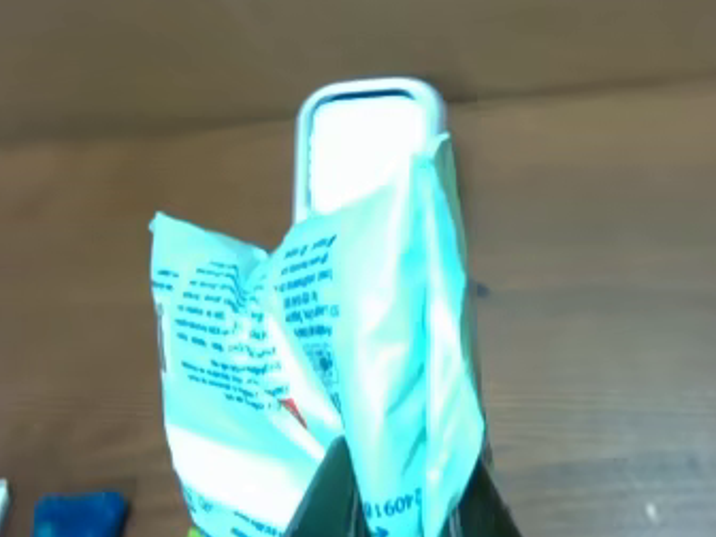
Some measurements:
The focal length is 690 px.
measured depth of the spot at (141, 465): 47.2 cm
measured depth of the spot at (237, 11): 47.6 cm
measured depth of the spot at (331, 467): 8.3 cm
